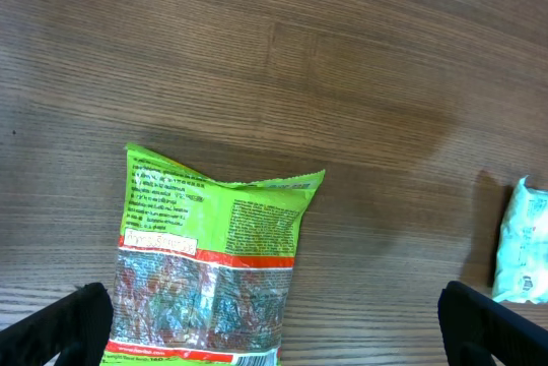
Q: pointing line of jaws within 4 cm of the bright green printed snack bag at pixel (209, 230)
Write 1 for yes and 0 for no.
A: 0
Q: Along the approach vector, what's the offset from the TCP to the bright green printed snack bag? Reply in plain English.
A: The bright green printed snack bag: 12.1 cm.
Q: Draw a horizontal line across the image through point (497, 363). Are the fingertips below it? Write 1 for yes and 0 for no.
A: 0.
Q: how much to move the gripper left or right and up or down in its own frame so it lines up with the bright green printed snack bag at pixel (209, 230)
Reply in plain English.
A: Move 4.6 cm left and 5.7 cm down.
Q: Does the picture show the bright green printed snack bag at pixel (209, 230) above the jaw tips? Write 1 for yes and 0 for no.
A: 1.
